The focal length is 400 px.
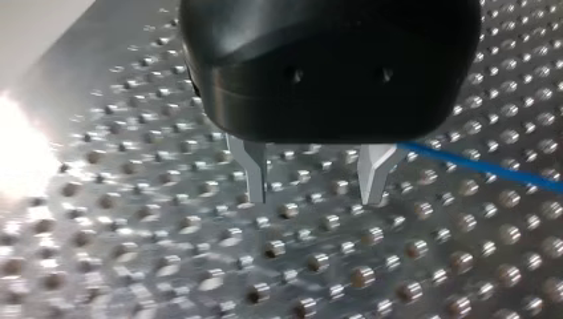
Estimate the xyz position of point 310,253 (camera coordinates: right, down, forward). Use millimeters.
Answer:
(11, 36, 177)

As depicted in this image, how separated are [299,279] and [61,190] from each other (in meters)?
0.119

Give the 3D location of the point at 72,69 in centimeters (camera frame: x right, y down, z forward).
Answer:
(-12.5, -6.0, 23.7)

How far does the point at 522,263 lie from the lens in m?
0.178

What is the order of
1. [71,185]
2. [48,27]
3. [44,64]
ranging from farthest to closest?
[48,27]
[44,64]
[71,185]

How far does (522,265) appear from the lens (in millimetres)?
177

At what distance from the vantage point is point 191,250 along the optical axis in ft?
0.579

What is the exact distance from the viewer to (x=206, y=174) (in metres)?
0.199

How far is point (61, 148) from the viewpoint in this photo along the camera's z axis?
205mm

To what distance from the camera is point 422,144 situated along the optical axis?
213 millimetres

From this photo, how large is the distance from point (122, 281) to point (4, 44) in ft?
0.600

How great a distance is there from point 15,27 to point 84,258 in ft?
0.588

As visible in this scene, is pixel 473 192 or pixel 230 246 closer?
pixel 230 246

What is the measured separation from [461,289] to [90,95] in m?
0.212

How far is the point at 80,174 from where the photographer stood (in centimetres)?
19.7

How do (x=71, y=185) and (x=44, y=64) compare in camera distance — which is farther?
(x=44, y=64)

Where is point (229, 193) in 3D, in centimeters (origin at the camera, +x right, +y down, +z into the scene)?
(-2.7, 1.0, 19.4)

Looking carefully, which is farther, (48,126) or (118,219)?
(48,126)

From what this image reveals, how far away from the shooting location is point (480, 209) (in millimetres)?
193

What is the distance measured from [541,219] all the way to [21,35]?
313 mm

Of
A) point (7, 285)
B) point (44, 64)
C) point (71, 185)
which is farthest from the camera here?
point (44, 64)

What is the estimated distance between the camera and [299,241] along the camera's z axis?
0.592 feet

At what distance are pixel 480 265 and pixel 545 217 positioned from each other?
0.045 meters
